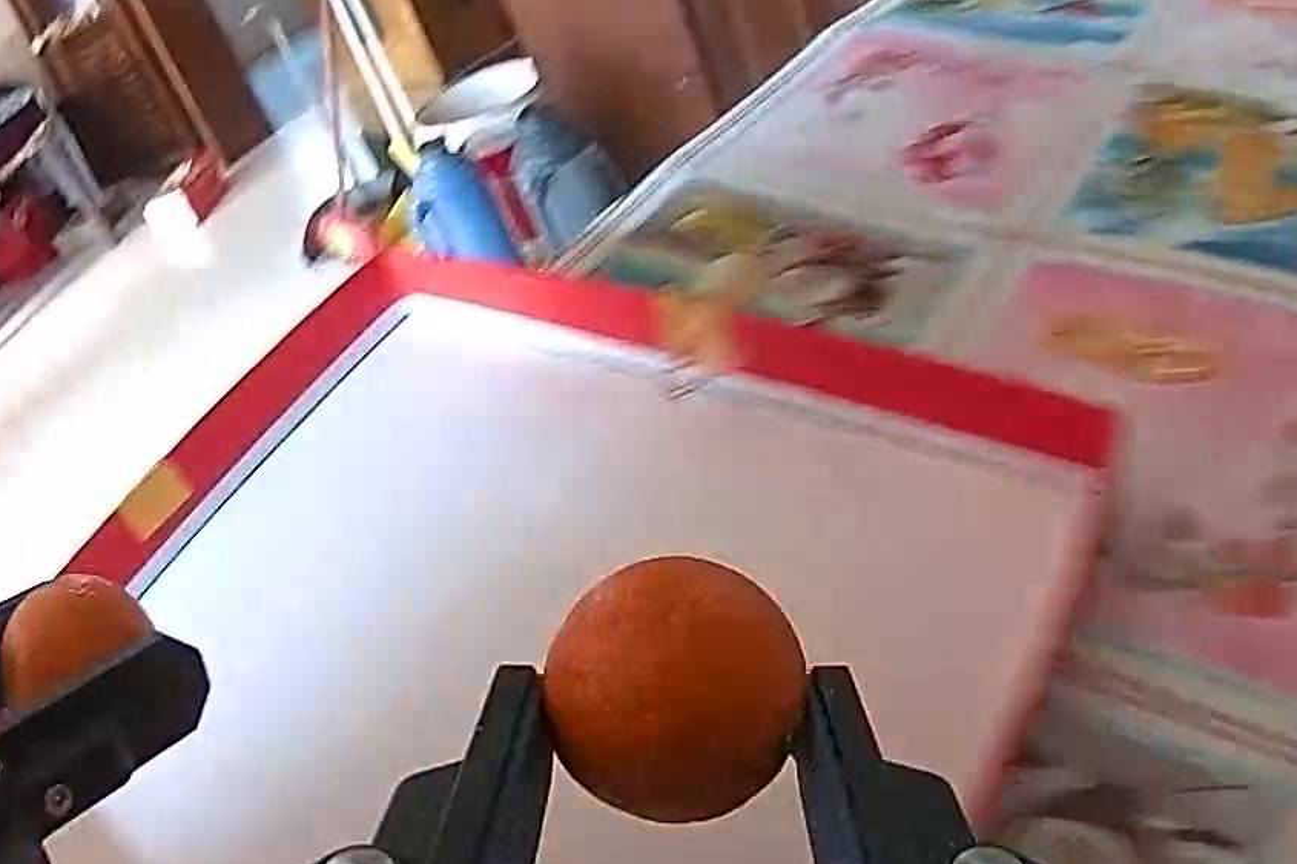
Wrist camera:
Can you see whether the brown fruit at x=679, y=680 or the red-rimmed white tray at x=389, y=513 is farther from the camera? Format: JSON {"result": "red-rimmed white tray"}
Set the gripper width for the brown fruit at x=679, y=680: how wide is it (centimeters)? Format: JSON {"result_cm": 2.9}
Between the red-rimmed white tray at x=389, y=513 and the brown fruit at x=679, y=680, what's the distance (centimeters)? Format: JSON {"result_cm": 19.7}
